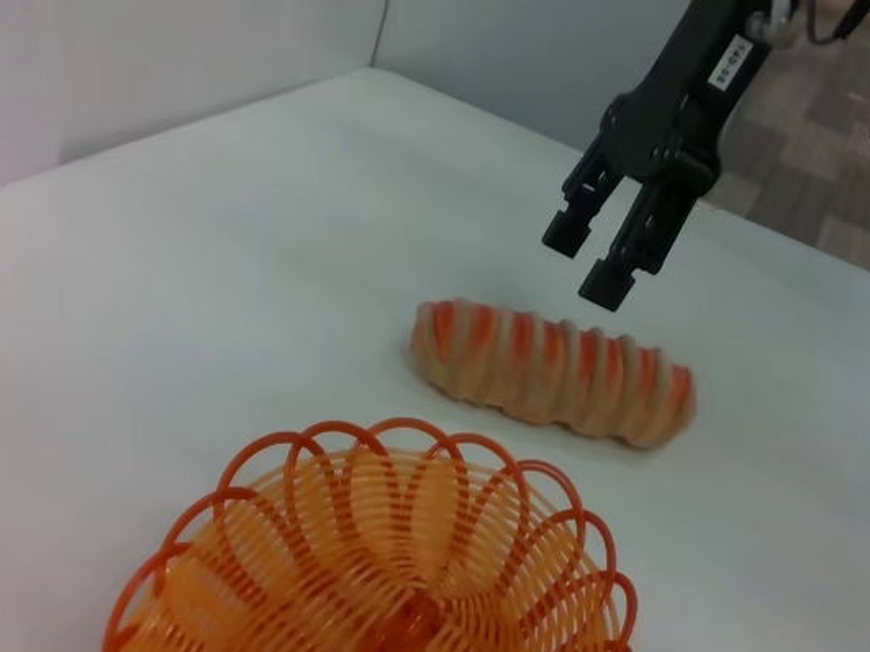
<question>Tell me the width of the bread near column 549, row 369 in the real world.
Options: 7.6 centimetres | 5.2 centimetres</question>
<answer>5.2 centimetres</answer>
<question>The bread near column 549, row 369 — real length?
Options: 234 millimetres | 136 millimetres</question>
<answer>136 millimetres</answer>
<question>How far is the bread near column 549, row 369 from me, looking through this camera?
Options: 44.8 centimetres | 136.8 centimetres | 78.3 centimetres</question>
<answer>44.8 centimetres</answer>
